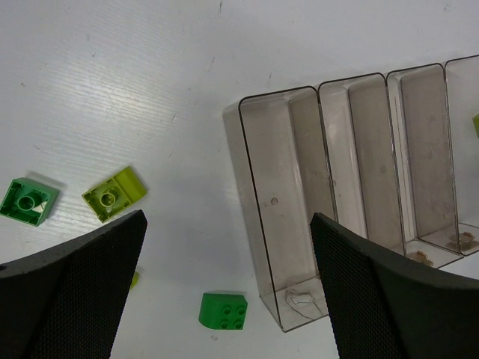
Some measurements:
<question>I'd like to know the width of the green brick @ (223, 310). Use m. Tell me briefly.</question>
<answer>Edge to edge, the green brick @ (223, 310) spans 0.050 m.</answer>
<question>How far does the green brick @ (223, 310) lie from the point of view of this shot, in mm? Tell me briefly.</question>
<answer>From the lens, the green brick @ (223, 310) is about 307 mm away.</answer>
